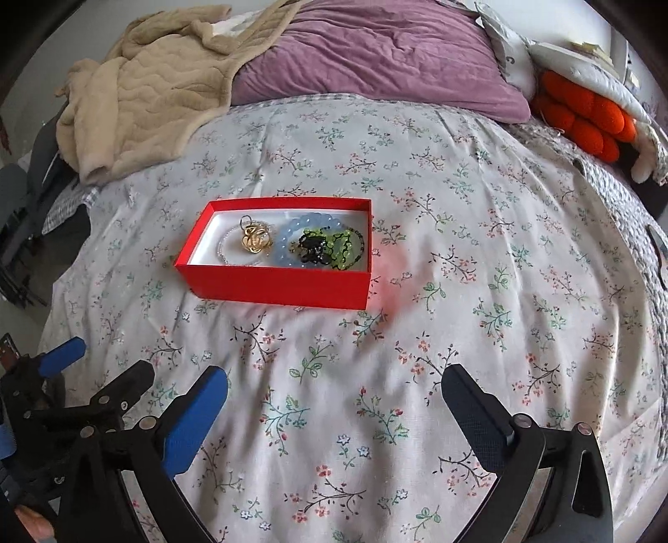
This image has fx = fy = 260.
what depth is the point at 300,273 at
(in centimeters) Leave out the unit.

19.9

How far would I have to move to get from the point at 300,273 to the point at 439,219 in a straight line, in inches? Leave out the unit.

7.6

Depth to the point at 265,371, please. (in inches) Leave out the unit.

8.3

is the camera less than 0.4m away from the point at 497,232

Yes.

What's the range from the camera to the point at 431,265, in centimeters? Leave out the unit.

25.2

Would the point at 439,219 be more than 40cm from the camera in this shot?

No.

